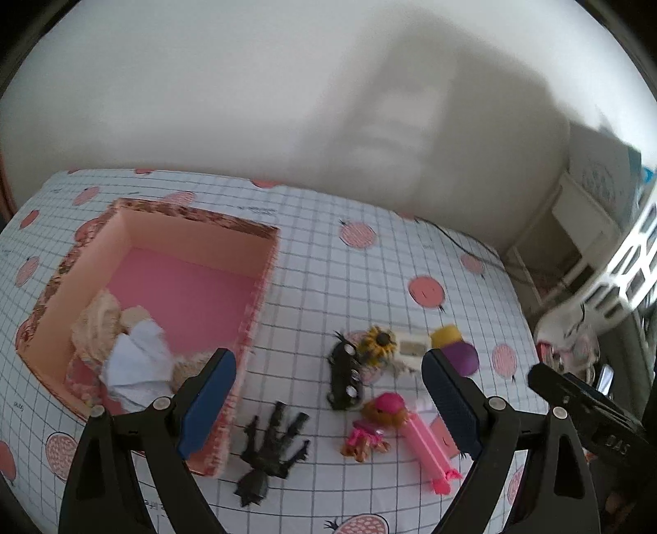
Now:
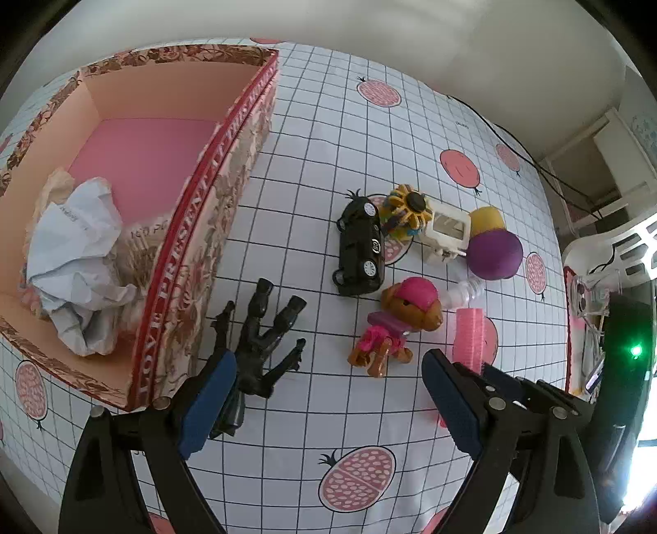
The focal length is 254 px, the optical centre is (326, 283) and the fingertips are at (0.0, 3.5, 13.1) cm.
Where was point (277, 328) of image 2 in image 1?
[289, 433]
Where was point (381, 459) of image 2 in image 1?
[375, 523]
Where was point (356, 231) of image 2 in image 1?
[341, 366]
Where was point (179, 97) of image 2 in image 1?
[202, 249]
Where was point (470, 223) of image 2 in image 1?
[431, 343]
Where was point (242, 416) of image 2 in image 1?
[265, 491]
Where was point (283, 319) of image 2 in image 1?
[293, 427]
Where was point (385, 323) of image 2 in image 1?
[365, 426]
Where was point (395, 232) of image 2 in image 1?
[370, 360]
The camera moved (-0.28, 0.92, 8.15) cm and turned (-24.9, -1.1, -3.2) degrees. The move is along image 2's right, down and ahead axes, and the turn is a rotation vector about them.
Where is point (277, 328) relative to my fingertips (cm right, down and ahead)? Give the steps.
Match in image 1: (289, 433)
Lens distortion: too large to triangulate
Depth ≈ 15.3 cm
Right of the camera ≈ -3.1 cm
Down from the camera ≈ 2.8 cm
Offset = (right, down, depth) - fingertips = (-3.1, 2.8, 15.3) - (0.0, 3.5, 13.1) = (-3.1, -0.7, 2.2) cm
Would the fingertips close on that exact spot? no
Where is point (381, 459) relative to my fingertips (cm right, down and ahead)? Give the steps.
Match in image 1: (375, 523)
Lens distortion: too large to triangulate
Depth ≈ 16.6 cm
Right of the camera ≈ 4.5 cm
Down from the camera ≈ 14.2 cm
Offset = (right, down, depth) - fingertips = (4.5, 14.2, 16.6) - (0.0, 3.5, 13.1) = (4.5, 10.7, 3.5) cm
Would the fingertips close on that exact spot? no
